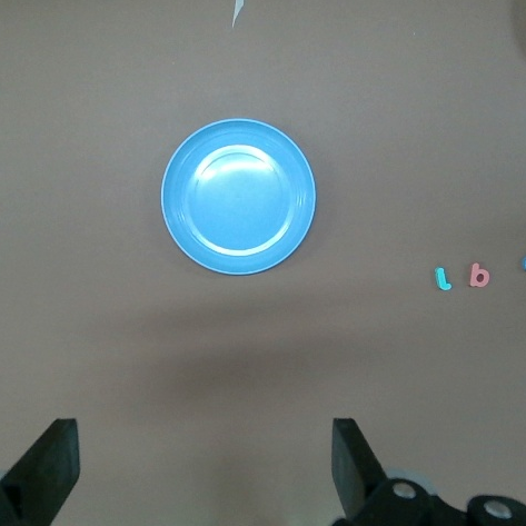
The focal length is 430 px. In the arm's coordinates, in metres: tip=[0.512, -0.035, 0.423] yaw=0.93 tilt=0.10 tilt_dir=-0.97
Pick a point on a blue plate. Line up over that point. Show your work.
Blue plate: pixel (238, 194)
Going straight down, the gripper lands at: (235, 255)
Error right in the picture ≈ 0.004 m
Error up in the picture ≈ 0.080 m
Picture right, in the arm's axes = (cos(yaw), sin(yaw)) = (cos(0.93), sin(0.93)) = (0.598, 0.802)
Picture up, in the arm's axes = (-sin(yaw), cos(yaw)) = (-0.802, 0.598)
Move = error right × picture right + error up × picture up = 0.004 × (0.598, 0.802) + 0.080 × (-0.802, 0.598) = (-0.062, 0.051) m
Target = tip + move = (0.512, -0.035) + (-0.062, 0.051) = (0.450, 0.016) m
Distance to move = √((-0.062)² + 0.051²) = 0.080 m
Lined up before moving (within 0.02 m)? 0.080 ≥ 0.02, so no
